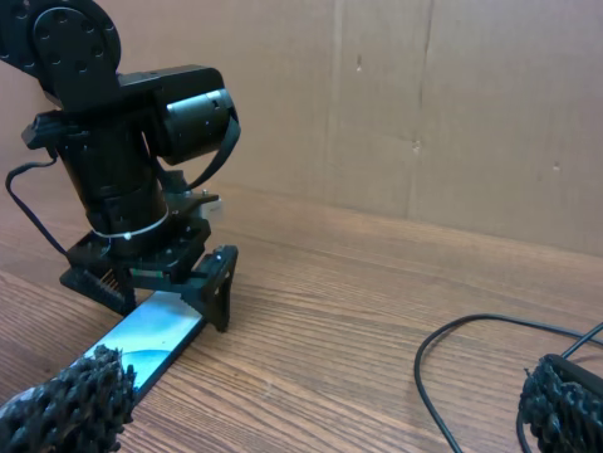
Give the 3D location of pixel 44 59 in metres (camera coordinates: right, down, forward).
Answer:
(-0.147, -0.096, 0.246)

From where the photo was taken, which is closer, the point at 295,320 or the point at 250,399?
the point at 250,399

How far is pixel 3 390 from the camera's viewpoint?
13.54 inches

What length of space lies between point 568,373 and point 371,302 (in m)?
0.365

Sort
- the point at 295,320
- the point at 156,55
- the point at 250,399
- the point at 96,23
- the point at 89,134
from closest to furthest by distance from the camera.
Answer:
the point at 96,23 < the point at 89,134 < the point at 250,399 < the point at 295,320 < the point at 156,55

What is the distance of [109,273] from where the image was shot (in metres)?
0.368

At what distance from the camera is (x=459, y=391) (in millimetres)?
322

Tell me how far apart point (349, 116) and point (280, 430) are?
1.556 feet

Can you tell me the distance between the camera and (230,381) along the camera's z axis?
0.342 metres

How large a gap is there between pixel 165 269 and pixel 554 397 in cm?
29.9

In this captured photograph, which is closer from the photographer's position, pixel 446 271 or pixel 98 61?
pixel 98 61

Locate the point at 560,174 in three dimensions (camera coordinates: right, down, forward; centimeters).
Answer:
(35.1, -7.1, 51.8)

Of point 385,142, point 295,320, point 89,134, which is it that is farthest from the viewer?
point 385,142

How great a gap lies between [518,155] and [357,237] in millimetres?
250

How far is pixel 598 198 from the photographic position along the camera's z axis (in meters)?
0.504

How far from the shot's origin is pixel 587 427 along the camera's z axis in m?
0.073

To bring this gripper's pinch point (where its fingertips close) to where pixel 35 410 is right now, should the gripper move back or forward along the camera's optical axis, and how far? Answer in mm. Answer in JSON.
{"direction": "back", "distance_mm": 24}

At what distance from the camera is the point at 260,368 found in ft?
1.168

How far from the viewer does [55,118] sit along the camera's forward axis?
286 mm

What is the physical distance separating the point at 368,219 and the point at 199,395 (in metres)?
0.393

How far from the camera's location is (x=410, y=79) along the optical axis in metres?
0.574

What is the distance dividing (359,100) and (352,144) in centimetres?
6.9

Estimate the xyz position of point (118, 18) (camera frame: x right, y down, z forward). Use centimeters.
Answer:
(-34.0, -39.0, 79.0)

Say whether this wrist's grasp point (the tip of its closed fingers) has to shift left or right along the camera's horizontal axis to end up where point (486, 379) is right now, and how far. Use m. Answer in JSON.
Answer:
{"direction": "right", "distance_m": 0.150}

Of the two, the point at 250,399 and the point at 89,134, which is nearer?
the point at 89,134

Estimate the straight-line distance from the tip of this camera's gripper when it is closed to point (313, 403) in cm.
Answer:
24.8

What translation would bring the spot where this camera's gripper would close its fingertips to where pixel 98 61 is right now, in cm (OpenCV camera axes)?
(-13.3, -13.6, 16.7)
